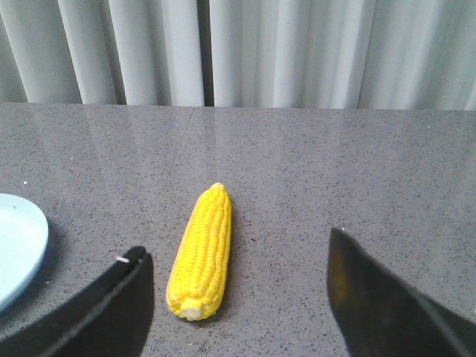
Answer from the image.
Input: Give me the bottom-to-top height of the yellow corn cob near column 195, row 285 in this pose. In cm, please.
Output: around 4.8 centimetres
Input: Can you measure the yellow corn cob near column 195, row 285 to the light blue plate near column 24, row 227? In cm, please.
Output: around 23.8 centimetres
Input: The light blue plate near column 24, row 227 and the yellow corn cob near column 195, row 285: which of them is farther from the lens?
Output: the light blue plate
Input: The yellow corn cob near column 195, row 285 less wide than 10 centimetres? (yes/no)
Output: yes
